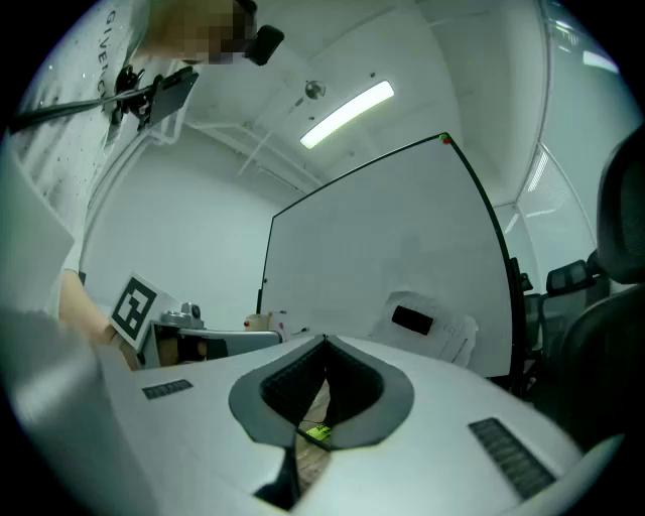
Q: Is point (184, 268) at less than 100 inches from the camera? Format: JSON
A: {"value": true}
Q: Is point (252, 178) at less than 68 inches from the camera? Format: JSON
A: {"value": false}
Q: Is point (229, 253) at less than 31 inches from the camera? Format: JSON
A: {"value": false}
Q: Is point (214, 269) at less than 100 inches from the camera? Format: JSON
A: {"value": true}
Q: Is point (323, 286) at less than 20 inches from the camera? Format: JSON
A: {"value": false}
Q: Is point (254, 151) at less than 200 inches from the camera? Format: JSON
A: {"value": true}
